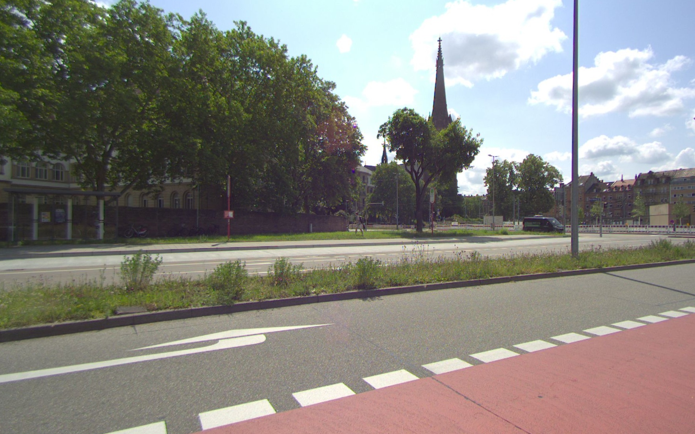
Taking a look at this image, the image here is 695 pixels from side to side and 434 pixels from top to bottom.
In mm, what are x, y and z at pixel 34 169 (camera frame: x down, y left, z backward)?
(-6910, 47212, -58667)

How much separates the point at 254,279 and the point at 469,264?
17.1ft

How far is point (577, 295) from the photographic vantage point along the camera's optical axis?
725 centimetres

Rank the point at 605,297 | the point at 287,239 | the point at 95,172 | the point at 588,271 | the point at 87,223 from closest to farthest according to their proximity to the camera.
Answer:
the point at 605,297, the point at 588,271, the point at 287,239, the point at 87,223, the point at 95,172

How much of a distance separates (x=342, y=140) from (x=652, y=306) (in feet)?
136

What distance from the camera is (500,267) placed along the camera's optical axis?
31.1ft

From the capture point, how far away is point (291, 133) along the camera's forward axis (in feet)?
109

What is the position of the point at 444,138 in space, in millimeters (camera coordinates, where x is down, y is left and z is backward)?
(-6516, -8369, -33210)

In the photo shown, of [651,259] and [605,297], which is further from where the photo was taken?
[651,259]

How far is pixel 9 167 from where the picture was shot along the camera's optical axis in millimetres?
53112

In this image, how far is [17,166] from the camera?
5389 cm

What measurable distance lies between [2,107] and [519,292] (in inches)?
927

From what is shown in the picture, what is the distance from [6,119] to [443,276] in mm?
21043

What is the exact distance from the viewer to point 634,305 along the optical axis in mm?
6577

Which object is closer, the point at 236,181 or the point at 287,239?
the point at 287,239

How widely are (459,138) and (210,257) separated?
24.7 metres

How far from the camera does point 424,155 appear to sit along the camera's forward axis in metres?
34.0

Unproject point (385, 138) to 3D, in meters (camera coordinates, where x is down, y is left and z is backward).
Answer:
(-7.17, -3.64, -36.56)

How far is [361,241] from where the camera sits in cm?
2269

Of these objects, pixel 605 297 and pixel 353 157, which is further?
pixel 353 157

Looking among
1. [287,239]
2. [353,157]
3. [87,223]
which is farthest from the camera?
[353,157]

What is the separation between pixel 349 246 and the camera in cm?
2050

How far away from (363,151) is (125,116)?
90.9 feet
